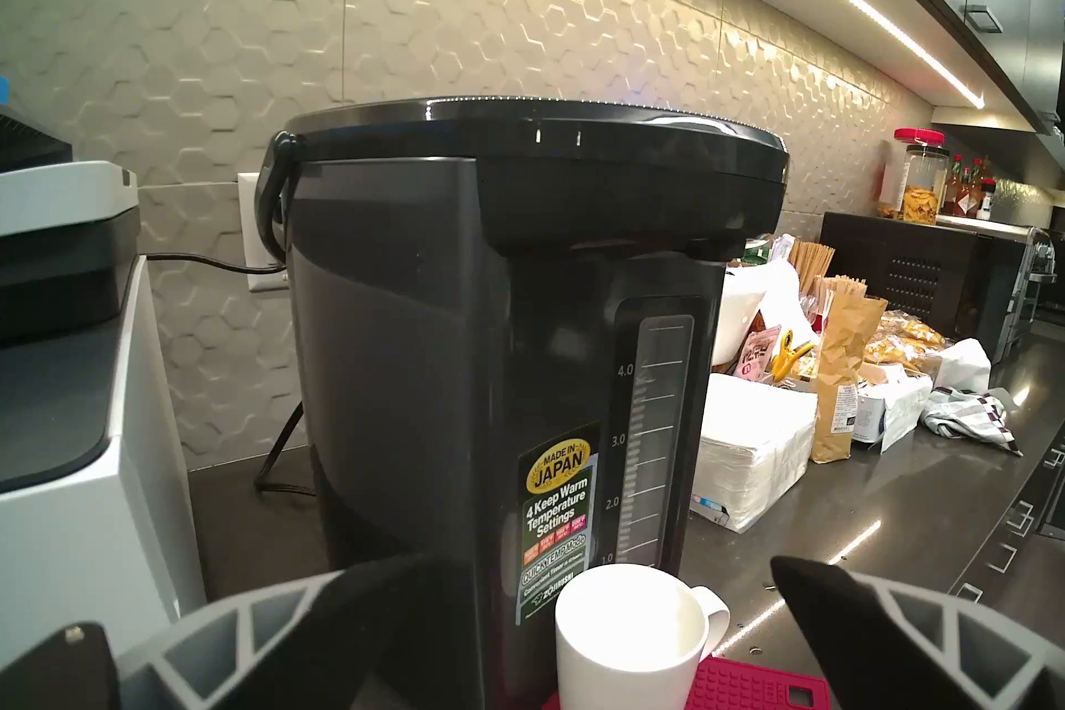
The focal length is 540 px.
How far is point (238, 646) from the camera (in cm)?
6.8
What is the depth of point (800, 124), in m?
1.048
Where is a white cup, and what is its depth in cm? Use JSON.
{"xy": [625, 675], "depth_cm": 24.8}
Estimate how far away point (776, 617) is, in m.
0.423
